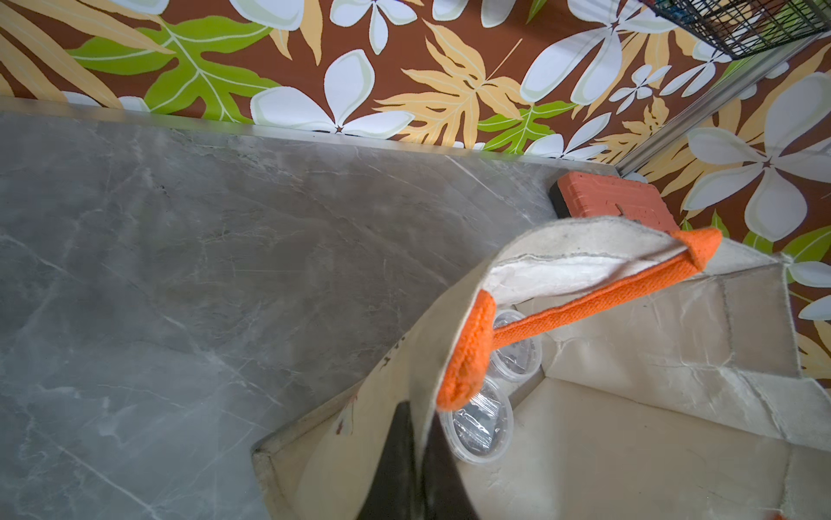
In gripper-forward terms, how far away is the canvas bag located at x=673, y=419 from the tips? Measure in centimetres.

10.1

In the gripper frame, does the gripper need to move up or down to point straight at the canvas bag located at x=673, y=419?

down

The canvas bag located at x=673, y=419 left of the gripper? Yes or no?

no

